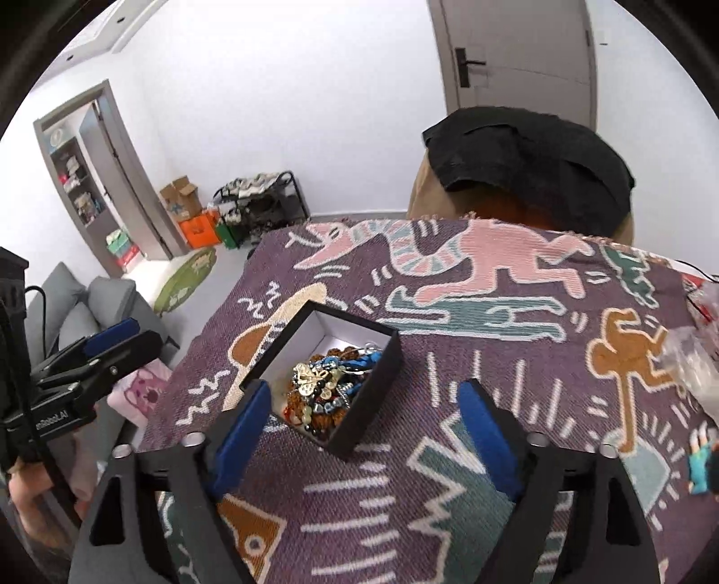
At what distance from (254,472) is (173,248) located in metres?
2.836

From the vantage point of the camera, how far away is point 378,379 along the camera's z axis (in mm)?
225

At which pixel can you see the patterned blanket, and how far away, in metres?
(494, 315), 0.291 metres

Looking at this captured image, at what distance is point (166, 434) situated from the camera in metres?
0.252

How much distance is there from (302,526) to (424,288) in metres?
0.298

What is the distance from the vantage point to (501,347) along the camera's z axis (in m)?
0.263

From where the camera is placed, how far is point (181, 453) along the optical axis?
65 mm

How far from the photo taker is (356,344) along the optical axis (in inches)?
11.23

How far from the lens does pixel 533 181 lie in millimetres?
441

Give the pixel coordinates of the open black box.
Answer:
[377, 360]

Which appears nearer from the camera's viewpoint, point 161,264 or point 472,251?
point 472,251

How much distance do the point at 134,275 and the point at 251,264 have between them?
3.254m

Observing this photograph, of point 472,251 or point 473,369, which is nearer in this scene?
point 473,369

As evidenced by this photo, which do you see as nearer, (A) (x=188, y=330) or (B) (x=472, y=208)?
(B) (x=472, y=208)

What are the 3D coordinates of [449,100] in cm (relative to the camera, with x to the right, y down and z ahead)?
(44.8, -109.5, 109.5)

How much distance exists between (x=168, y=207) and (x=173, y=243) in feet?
1.279

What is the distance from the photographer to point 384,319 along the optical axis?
320 millimetres

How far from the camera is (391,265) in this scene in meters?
0.383

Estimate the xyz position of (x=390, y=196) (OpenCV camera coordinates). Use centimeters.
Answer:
(16.9, -73.2, 168.1)
